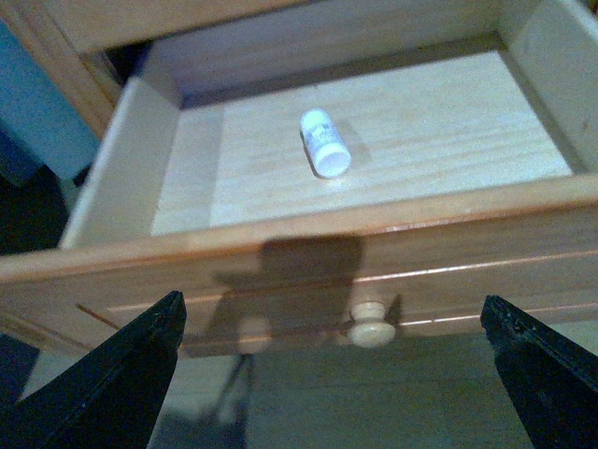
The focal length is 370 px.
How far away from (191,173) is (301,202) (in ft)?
0.365

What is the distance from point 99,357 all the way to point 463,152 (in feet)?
0.945

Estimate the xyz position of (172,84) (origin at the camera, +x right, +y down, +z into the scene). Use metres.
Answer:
(-0.129, -0.148, 0.378)

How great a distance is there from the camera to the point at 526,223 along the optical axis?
5.34 inches

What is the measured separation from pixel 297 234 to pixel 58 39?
0.821ft

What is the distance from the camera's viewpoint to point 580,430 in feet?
0.233

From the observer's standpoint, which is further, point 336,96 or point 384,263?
point 336,96

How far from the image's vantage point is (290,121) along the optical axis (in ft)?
1.139

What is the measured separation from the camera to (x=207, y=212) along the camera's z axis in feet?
1.012

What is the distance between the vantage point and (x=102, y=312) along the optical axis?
0.648ft

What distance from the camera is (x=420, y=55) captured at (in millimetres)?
360

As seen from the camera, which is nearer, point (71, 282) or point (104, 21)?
point (71, 282)

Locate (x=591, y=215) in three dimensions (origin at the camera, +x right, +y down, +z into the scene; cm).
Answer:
(10.5, -0.5, 13.2)

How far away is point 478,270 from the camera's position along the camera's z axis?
0.168 metres

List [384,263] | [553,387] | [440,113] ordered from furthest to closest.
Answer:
[440,113] → [384,263] → [553,387]

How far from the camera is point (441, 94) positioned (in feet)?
1.076

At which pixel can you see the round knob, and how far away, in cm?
(373, 325), 18.9 cm

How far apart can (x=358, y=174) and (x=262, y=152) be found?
9.1 cm
